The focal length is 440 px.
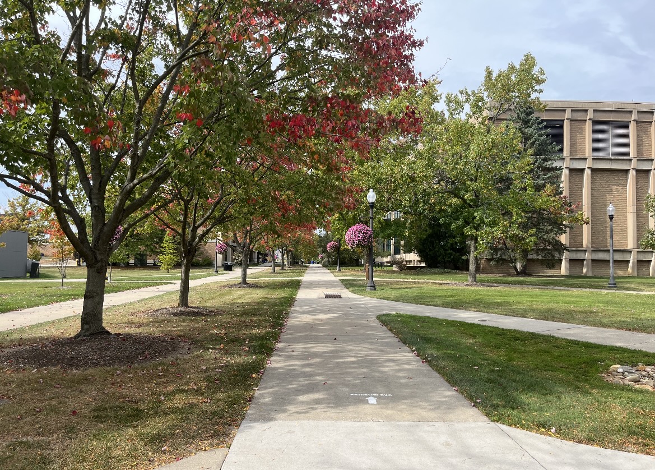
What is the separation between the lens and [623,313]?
11969 millimetres

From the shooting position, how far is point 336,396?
506 centimetres

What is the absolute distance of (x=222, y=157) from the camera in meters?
7.92

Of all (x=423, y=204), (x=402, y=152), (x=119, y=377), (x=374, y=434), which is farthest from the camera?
(x=423, y=204)

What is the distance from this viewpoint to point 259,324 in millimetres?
10344

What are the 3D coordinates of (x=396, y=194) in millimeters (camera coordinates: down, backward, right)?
(-2246, -24547, 3841)

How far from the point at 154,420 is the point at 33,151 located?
4.56 meters

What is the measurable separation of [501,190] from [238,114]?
1233 inches

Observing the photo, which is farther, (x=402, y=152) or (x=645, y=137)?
(x=645, y=137)

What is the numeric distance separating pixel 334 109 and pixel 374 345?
418 centimetres

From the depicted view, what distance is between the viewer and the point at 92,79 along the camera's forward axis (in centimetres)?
754

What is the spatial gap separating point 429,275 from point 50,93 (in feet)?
106

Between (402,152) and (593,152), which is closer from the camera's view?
(402,152)

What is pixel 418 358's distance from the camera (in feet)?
23.0

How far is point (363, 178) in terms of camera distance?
80.3 ft

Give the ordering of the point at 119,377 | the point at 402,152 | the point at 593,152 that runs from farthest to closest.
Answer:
the point at 593,152 → the point at 402,152 → the point at 119,377

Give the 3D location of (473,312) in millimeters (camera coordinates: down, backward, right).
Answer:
(2180, -12477, 4093)

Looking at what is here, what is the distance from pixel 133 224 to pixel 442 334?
6.74 metres

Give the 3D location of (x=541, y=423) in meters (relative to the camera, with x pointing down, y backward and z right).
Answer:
(1.81, -4.27, 2.06)

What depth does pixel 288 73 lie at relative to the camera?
749 cm

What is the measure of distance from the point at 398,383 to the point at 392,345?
2496 millimetres

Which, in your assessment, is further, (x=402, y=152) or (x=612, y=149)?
(x=612, y=149)

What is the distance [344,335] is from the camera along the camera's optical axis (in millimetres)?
9078
